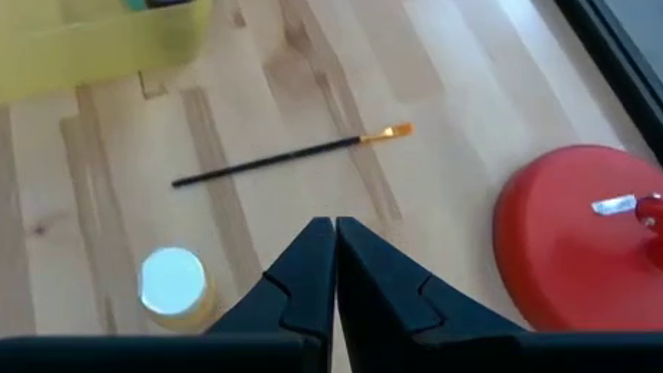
**What's the distance from my viewpoint to the point at 629,248? I need it in inches.**
12.1 in

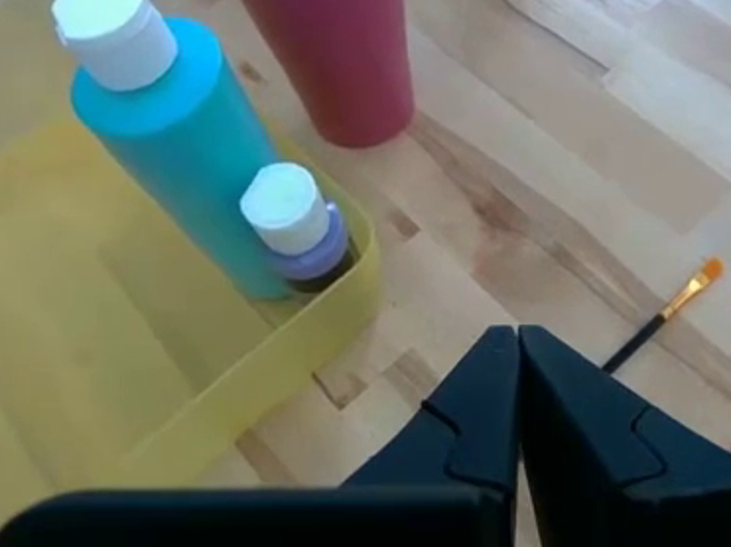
**What's the distance from my viewpoint to the point at 487,32? I need it in inches.**
14.6 in

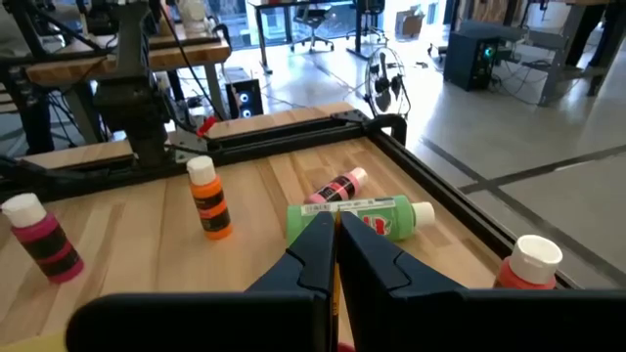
**What's the distance from my viewpoint to the point at 564,154? I need it in inches.**
80.5 in

